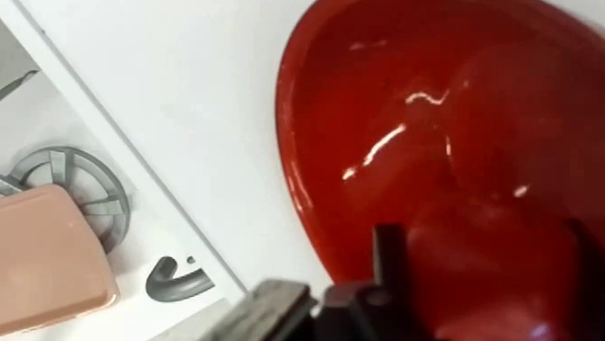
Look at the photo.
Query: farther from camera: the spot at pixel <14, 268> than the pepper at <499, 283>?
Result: yes
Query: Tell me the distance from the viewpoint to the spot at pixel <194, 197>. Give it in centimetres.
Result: roughly 26.9 centimetres
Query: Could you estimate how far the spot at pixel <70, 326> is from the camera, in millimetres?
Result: roughly 788 millimetres
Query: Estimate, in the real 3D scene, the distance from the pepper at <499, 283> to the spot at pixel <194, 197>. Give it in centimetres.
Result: roughly 15.7 centimetres
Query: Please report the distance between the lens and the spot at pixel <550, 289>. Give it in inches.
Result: roughly 5.5 inches
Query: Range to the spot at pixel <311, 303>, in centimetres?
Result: roughly 12.4 centimetres
